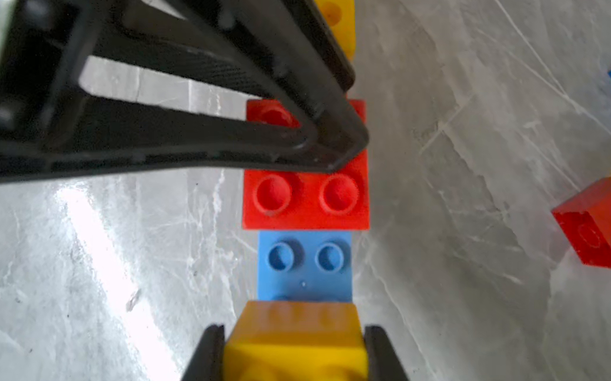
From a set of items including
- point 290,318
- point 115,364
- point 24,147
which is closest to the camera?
point 24,147

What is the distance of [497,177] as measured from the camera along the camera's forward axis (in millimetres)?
237

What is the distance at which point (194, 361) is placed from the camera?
0.087m

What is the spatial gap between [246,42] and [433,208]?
0.192 metres

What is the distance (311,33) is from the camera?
0.314ft

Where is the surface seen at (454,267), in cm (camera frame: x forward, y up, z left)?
(23.3, -3.8, -8.3)

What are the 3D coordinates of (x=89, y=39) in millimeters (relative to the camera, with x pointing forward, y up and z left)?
(61, 23, 35)

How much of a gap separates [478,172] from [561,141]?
54 mm

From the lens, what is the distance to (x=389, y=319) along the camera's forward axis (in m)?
0.231

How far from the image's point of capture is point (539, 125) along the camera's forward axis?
23.9cm

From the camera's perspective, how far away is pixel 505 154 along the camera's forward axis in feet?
0.780

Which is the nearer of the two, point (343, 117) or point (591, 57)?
point (343, 117)

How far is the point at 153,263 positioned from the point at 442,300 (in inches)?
6.40

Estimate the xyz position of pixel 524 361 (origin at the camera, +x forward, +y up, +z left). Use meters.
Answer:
(0.230, -0.083, -0.117)

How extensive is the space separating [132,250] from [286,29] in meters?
0.200

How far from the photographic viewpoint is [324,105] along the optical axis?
0.081m

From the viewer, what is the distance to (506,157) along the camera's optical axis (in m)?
0.238

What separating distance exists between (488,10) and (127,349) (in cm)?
28.5

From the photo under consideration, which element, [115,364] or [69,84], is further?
[115,364]

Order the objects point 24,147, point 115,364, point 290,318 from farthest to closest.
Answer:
point 115,364, point 290,318, point 24,147

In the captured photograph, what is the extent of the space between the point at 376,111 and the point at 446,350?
129mm

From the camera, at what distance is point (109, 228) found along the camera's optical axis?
0.233 meters
